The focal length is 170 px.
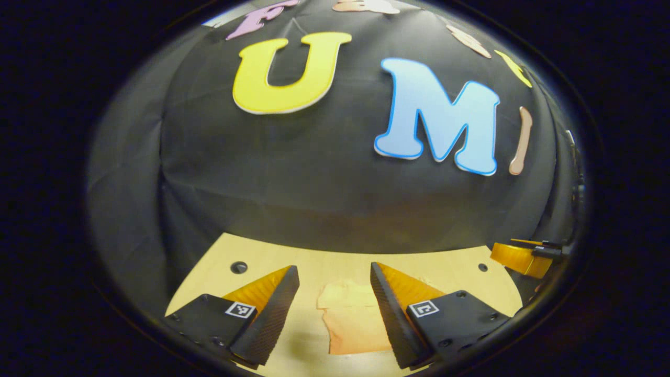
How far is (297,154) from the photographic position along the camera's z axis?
41.2 centimetres

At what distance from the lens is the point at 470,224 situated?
0.49 meters

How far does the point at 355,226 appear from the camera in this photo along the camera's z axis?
0.49m

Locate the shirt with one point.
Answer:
(352, 319)

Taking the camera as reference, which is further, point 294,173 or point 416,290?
point 294,173

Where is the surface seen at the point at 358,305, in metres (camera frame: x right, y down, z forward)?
(0.059, 0.328, 0.329)

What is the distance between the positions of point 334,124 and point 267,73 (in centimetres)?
27.4

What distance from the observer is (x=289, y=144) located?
404 mm

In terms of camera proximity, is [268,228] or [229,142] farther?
[268,228]

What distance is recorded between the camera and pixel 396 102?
35.2 cm

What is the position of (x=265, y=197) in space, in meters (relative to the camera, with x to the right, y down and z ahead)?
(-0.202, 0.019, 0.452)

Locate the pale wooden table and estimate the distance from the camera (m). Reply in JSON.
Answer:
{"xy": [314, 264], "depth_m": 0.471}

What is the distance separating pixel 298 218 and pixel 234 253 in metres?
0.27

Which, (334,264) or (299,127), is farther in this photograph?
(334,264)

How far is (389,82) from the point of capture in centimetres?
34.4

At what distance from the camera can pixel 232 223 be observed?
493mm

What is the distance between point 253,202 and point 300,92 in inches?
14.73

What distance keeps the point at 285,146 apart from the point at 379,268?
385mm

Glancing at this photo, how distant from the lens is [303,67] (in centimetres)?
33.3
